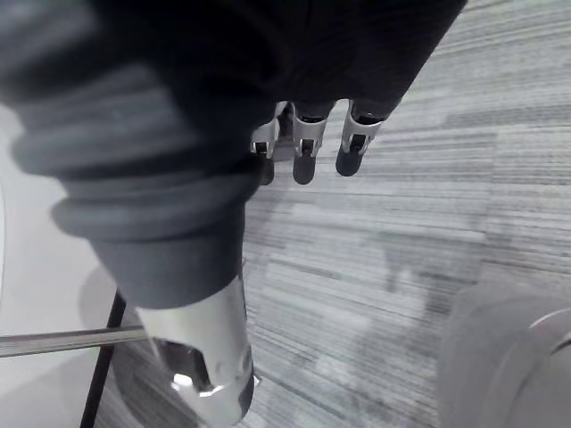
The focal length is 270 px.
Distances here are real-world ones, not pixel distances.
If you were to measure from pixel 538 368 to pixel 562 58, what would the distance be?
1.971ft

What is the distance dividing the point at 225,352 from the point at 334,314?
562mm

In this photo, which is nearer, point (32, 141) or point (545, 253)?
point (32, 141)

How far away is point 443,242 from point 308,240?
28.8 centimetres

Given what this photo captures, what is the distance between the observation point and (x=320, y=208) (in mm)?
674

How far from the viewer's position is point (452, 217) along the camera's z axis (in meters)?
0.52

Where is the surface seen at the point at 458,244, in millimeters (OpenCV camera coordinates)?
(334, 39, 500)

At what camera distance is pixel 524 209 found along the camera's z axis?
1.508ft

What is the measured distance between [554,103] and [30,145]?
703 mm

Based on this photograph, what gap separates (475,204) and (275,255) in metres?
0.45

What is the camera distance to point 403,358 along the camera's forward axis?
504 millimetres

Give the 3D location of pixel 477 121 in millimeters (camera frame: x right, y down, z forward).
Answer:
(390, -199, 526)

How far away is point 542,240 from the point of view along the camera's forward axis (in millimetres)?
437

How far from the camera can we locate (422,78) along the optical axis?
60.2 cm

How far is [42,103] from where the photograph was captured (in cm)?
3.9

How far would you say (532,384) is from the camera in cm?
17.0

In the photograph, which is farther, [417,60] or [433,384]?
[433,384]

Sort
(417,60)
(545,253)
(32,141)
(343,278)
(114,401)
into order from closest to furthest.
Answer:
(32,141) < (417,60) < (545,253) < (343,278) < (114,401)

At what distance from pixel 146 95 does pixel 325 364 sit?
64.0 cm

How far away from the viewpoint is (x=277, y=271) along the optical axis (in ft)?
2.30

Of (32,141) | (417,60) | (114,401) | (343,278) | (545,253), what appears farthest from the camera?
(114,401)

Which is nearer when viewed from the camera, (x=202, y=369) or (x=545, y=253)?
(x=202, y=369)

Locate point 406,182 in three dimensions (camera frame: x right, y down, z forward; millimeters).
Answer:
(273, -88, 574)
